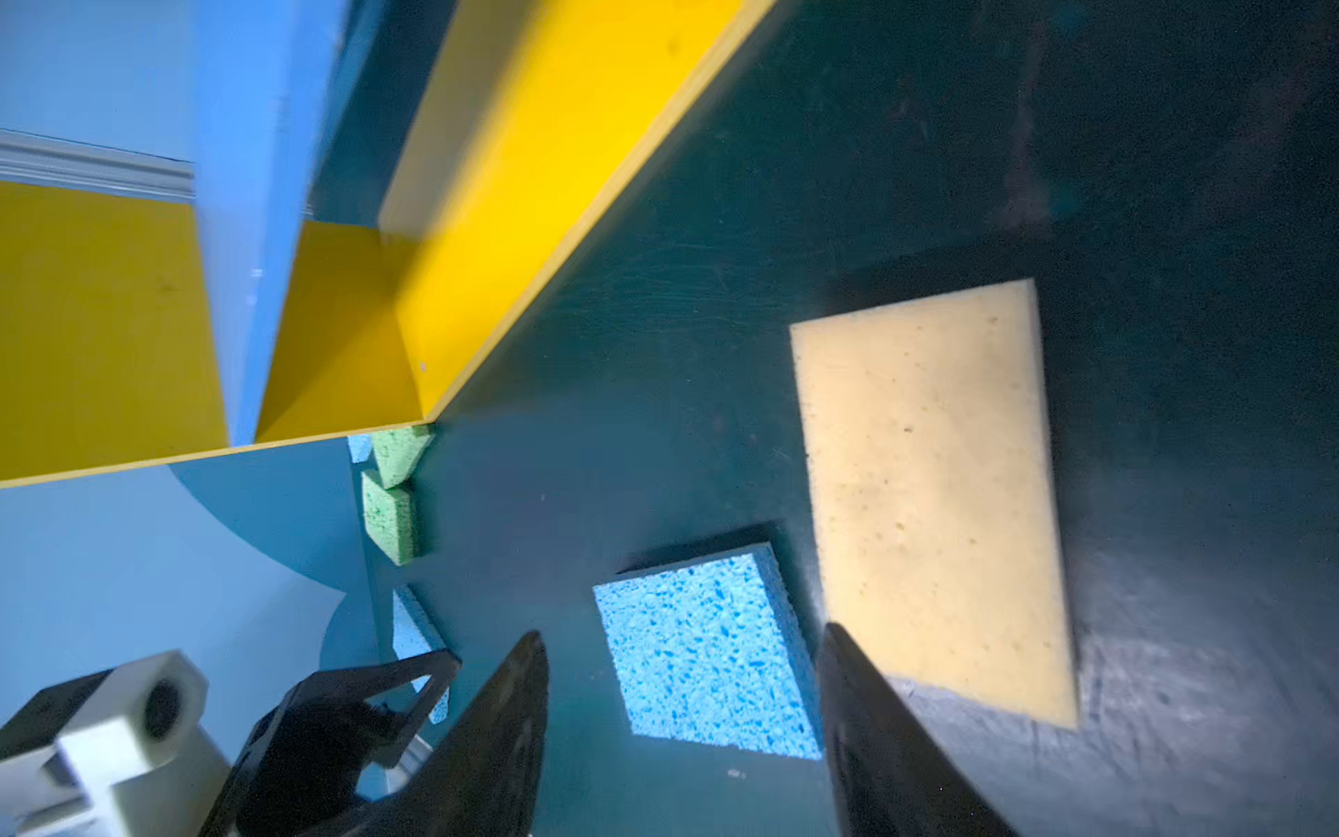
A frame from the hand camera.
### What is the longest measurement of the pale yellow sponge at x=935, y=499?
About 11.5 cm, I think.

